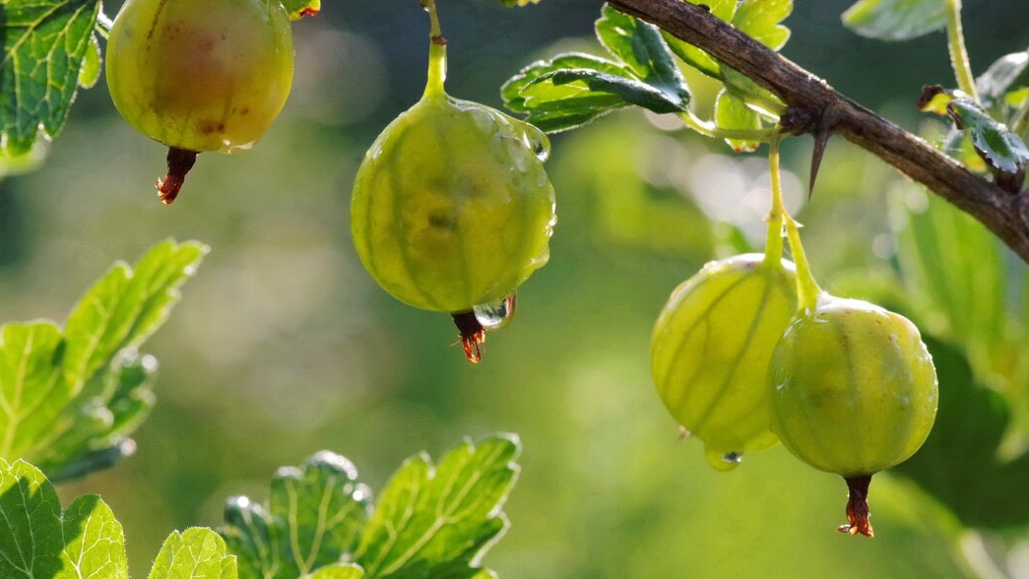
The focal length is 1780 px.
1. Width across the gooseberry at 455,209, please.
about 0.7 inches
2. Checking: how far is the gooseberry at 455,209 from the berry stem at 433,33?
about 0.8 inches
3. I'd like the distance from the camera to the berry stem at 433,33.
about 6.4 inches
